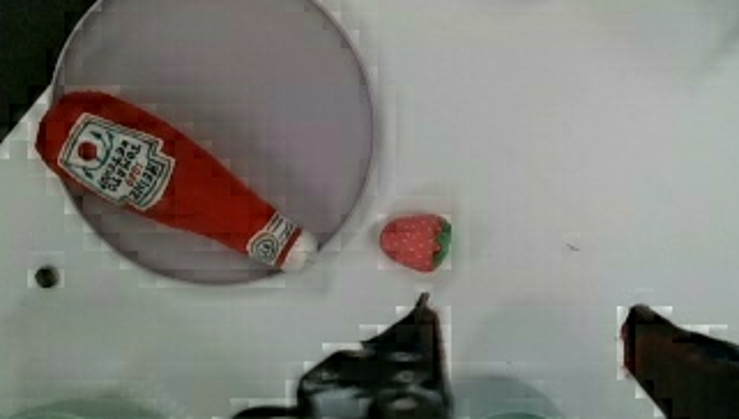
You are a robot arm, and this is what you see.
How far away does the spot at <249, 392> sit from the point where this was shot, in cm?
55.8 centimetres

How far away does the spot at <611, 376> sit from the point where this was shot, in cm?
54.8 centimetres

How far away does the spot at <721, 392> sit from the point where this was shot, in cm?
14.3 centimetres

How far away does the spot at <399, 291> sit from the point where this was shot, in cm?
55.5 centimetres

